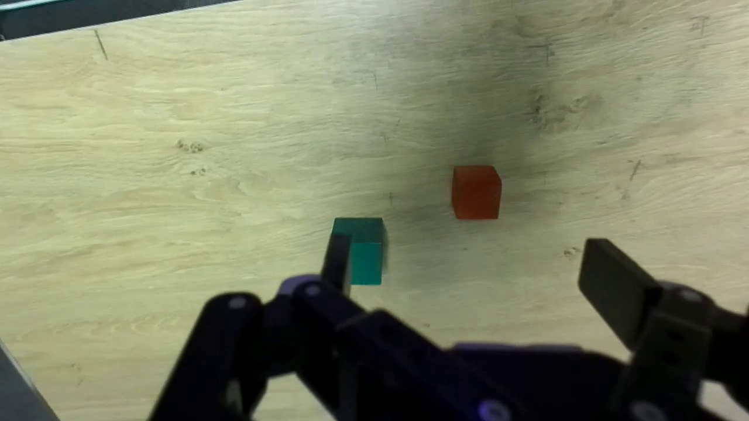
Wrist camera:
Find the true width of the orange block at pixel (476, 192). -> Somewhere near 4.6 cm.
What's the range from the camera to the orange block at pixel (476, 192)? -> 40.1 cm from the camera.
